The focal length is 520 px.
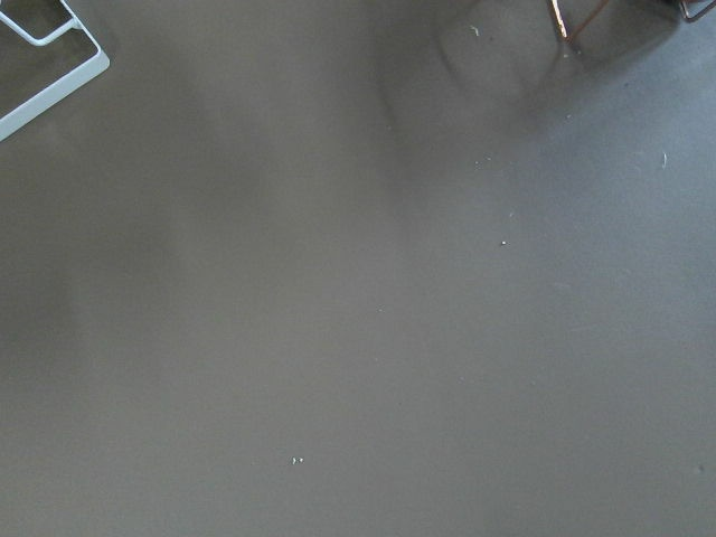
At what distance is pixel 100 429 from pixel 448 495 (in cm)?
19.7

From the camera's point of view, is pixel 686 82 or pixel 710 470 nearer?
pixel 710 470

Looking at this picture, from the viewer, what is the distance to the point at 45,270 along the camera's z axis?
0.954 ft

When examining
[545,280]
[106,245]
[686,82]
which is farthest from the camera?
[686,82]

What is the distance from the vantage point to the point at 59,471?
0.279 meters

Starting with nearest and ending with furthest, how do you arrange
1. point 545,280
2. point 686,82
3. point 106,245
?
point 106,245 < point 545,280 < point 686,82

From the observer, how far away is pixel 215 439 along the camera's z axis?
28.8 cm

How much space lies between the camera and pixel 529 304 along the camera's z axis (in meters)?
0.313

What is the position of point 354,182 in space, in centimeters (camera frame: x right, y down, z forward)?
(-0.3, -5.3, 31.2)

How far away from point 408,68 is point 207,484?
0.890 feet

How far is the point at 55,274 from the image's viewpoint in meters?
0.291

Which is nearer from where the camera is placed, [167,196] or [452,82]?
[167,196]

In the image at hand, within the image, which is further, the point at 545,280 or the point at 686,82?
the point at 686,82

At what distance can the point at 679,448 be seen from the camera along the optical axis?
1.016ft

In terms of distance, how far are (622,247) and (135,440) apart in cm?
30.7

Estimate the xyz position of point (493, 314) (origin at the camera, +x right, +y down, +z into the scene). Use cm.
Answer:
(8.1, 2.6, 31.0)

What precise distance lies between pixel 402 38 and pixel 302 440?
25.0 centimetres

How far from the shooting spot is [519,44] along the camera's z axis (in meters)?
0.332

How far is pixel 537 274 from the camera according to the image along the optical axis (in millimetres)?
315

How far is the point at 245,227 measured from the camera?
0.994 ft

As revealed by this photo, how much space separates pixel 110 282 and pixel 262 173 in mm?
106

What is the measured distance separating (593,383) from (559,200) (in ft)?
0.368

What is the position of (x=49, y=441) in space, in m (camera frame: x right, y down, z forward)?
(-0.167, 0.092, 0.281)
